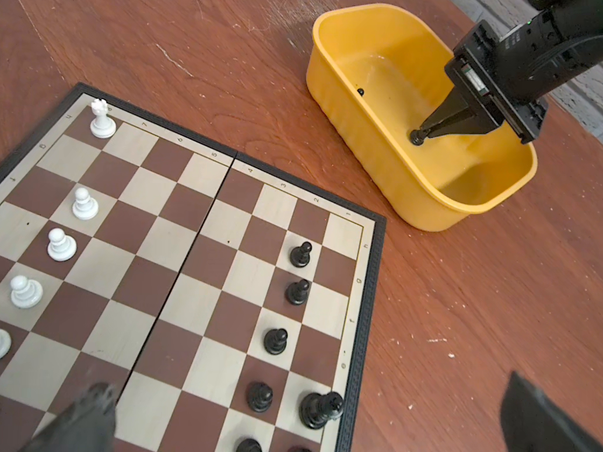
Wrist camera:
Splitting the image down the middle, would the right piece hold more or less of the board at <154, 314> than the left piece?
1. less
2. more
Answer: 1
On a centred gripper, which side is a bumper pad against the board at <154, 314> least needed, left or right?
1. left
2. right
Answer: 2
